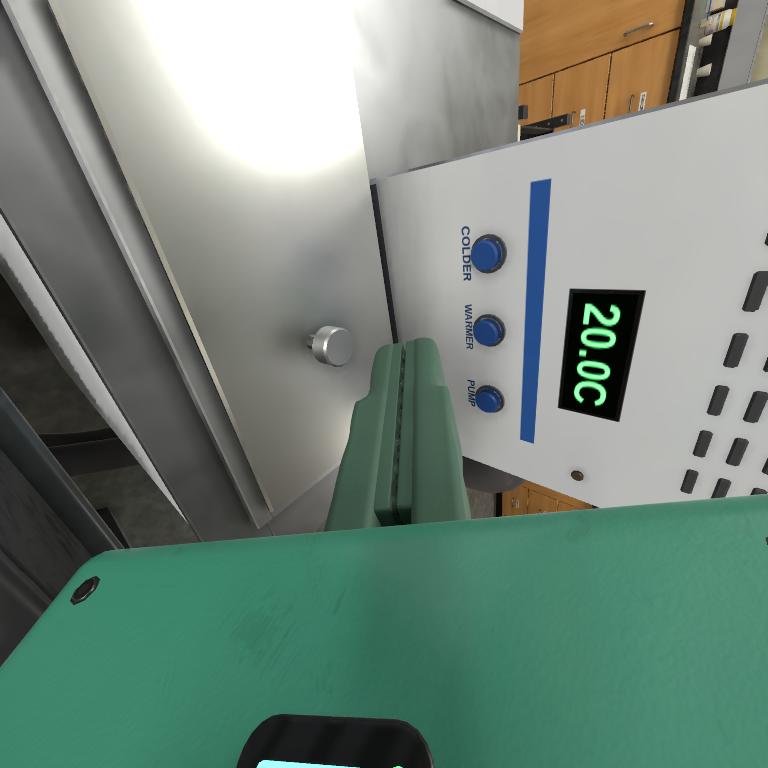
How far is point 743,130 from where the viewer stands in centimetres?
12.7

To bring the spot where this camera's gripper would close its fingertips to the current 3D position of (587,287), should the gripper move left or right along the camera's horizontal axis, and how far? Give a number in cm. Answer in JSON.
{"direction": "right", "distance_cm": 9.9}

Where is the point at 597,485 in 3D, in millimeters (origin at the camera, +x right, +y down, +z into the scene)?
(146, 70, 231)

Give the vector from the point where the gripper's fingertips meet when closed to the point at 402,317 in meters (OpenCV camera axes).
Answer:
(0.004, -0.037, 0.136)

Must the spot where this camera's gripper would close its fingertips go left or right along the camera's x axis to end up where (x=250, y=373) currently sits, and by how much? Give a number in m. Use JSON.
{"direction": "left", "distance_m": 0.089}

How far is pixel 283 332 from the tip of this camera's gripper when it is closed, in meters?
0.096

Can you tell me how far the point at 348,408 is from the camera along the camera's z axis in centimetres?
26.1

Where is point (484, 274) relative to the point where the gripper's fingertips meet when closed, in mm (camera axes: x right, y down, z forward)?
(53, -53, 73)

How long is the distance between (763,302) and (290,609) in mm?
209

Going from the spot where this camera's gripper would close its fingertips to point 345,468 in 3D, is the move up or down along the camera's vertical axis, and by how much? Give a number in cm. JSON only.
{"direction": "down", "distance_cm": 3.7}

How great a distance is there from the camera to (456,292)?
23.7 cm

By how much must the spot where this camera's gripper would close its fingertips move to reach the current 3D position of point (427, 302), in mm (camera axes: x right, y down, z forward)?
(21, -44, 113)

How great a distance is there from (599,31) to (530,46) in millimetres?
331

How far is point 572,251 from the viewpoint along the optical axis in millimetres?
180

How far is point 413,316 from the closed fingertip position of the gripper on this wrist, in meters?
0.133

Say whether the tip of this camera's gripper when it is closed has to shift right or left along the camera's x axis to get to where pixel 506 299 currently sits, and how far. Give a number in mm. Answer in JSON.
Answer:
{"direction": "right", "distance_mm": 66}

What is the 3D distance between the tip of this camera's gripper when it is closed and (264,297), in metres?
0.098

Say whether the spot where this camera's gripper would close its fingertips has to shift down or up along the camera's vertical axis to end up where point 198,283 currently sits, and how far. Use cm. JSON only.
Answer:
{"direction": "up", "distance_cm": 3.1}

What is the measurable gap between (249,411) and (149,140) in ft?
0.435

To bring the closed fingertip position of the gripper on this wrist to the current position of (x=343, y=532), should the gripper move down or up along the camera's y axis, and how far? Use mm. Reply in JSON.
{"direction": "down", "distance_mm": 40}
